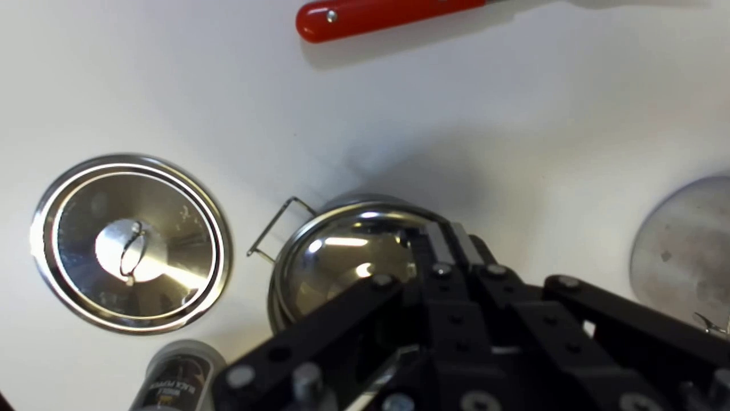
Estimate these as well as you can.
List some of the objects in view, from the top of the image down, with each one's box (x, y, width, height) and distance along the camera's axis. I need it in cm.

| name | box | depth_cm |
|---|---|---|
| silver pot lid | [31, 155, 200, 178] | 21.7 |
| round metal disc | [630, 177, 100, 152] | 20.4 |
| stainless steel pot | [247, 194, 198, 139] | 19.2 |

